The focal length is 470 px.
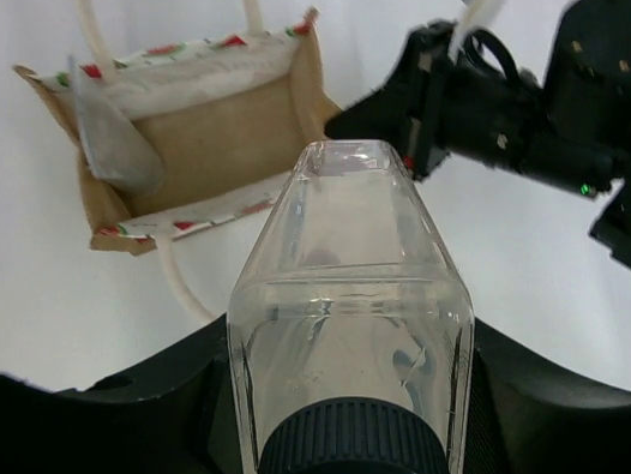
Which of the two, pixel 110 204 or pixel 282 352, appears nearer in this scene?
pixel 282 352

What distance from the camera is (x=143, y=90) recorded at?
40.7 centimetres

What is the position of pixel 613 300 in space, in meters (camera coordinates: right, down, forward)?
(0.362, 0.077, 0.543)

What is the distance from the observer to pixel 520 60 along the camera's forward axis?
0.546 metres

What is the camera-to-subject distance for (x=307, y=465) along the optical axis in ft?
0.244

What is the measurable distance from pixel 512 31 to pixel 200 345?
588 millimetres

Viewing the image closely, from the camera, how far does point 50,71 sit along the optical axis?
483mm

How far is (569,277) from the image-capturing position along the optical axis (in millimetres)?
537

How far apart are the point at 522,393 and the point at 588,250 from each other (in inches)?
22.27

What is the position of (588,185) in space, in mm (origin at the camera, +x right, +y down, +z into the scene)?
(161, -31, 265)

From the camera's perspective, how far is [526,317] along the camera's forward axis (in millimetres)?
528

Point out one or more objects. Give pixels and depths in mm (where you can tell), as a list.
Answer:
- bag [215,138]: 495 mm
- pale translucent bottle [352,293]

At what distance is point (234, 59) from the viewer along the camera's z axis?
0.393 m

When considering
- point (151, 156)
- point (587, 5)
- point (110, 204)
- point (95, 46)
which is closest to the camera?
point (587, 5)

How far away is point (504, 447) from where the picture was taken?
0.206 feet

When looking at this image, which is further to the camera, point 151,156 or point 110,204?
point 151,156

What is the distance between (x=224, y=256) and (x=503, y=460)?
1.463ft

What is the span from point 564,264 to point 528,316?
0.077m
